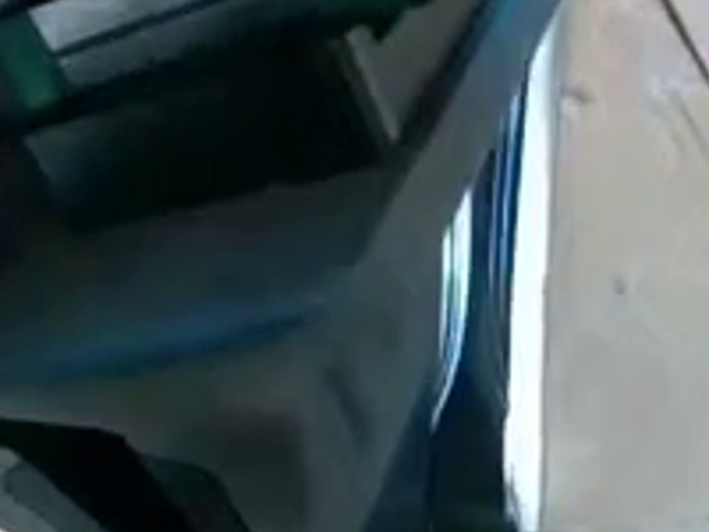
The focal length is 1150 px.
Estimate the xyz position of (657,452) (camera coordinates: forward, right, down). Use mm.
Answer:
(98, 26, 16)

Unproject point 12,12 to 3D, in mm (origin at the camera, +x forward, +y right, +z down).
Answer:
(67, -20, -15)

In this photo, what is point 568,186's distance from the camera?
0.106m

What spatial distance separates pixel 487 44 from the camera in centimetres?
7.7

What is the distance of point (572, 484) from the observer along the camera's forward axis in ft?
0.339

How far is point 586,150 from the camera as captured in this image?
105 millimetres

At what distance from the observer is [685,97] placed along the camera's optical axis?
10.0 centimetres

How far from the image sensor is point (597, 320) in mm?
104

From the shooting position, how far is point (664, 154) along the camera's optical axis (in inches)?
3.97

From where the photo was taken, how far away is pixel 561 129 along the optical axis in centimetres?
10.7

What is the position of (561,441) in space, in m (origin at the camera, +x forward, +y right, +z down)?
(0.104, 0.019, 0.016)

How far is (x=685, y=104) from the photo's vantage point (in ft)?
0.328
